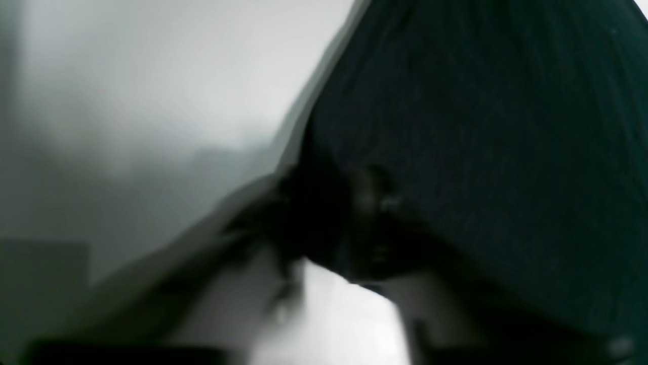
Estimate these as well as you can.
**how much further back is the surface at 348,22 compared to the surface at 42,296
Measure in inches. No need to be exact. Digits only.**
2

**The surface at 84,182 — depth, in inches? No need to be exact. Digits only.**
4

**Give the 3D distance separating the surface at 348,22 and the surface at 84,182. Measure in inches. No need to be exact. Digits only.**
5

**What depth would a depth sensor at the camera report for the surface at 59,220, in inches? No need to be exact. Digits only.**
4

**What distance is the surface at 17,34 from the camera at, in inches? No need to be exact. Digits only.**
4

